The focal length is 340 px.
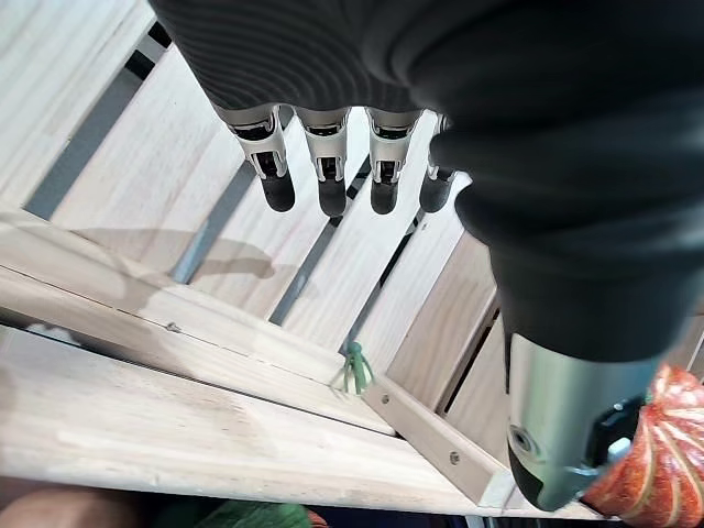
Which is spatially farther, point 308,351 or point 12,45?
point 308,351

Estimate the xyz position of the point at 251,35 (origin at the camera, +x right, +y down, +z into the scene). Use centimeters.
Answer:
(-2.0, -4.7, 6.6)

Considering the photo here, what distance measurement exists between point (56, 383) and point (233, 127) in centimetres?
9.2

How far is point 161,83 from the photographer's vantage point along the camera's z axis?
18.5 centimetres

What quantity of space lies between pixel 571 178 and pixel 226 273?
216mm

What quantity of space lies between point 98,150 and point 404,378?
0.269m

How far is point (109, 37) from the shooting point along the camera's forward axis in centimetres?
16.9

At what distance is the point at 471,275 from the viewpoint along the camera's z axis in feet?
1.047

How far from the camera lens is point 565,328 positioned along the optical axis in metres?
0.051

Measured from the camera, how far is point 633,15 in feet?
0.116

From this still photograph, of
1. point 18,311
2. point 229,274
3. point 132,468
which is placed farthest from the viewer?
point 229,274

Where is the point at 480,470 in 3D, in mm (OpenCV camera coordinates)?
(76, 117, 217)

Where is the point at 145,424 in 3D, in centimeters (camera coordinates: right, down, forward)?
(-6.5, 4.3, 10.5)

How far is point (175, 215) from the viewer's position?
0.203 meters

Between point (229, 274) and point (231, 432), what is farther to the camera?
point (229, 274)

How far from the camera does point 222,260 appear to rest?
8.80 inches

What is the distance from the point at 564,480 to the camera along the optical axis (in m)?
0.063

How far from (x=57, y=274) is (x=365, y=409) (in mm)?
204

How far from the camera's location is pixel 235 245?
0.742 ft

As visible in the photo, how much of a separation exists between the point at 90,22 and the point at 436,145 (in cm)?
20.1

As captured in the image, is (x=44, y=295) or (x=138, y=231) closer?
(x=44, y=295)

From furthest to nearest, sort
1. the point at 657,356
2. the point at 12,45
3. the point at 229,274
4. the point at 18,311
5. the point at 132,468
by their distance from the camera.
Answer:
the point at 229,274, the point at 12,45, the point at 18,311, the point at 132,468, the point at 657,356

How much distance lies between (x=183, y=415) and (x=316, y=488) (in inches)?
2.19
